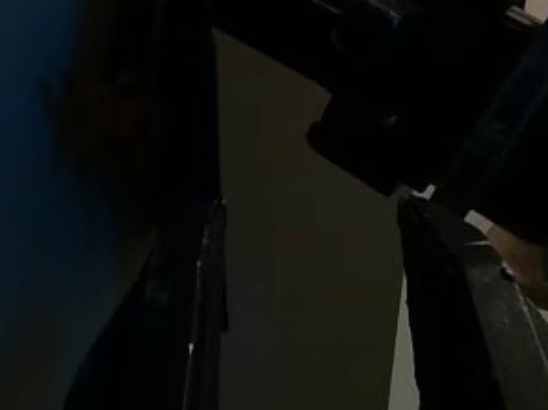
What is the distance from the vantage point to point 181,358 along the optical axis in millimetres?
76

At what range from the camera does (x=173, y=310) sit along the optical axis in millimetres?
81

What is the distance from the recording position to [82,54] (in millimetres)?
222

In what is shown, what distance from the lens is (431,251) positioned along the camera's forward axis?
94mm
